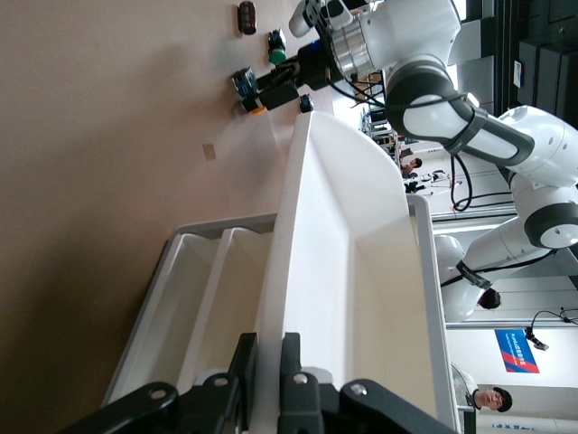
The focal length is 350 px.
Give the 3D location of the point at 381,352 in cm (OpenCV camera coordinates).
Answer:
(7.7, 11.2, 29.8)

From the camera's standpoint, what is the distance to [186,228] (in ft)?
1.354

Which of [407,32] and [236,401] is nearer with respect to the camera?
[236,401]

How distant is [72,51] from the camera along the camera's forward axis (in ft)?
1.039

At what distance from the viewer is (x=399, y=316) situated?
0.308 meters

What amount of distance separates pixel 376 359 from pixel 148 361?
211 millimetres

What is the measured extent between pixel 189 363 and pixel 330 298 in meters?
0.135

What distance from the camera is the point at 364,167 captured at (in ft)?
0.985

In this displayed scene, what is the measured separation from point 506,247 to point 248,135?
1.947 feet

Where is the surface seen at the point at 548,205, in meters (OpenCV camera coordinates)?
(0.434, -0.026, 0.585)

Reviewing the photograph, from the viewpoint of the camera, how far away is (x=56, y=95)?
0.296 m

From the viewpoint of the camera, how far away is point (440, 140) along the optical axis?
0.493 m

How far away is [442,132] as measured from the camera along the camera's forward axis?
1.566 ft

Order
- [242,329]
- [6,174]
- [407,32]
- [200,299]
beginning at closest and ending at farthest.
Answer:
[6,174] → [242,329] → [200,299] → [407,32]

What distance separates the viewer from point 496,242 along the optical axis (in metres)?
0.778

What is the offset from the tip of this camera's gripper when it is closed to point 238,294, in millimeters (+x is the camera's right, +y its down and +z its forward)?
(-43, 12, 191)

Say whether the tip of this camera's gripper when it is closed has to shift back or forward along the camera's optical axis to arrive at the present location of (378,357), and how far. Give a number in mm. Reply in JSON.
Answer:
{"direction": "forward", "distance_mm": 130}

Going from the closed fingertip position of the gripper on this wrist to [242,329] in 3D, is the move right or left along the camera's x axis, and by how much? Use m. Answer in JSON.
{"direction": "left", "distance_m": 0.037}

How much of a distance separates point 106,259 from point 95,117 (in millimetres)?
136

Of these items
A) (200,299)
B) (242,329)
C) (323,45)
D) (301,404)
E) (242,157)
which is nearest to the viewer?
(301,404)

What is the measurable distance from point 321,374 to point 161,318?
261mm

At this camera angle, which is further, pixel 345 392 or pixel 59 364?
pixel 59 364

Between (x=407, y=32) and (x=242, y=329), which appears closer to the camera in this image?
(x=242, y=329)

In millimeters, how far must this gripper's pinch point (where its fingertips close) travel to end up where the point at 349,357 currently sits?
139

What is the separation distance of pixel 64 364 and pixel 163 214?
0.592ft

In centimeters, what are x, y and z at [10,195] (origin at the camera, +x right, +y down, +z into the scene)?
(-20.6, -1.8, 25.4)

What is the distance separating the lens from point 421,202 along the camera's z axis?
0.321 meters
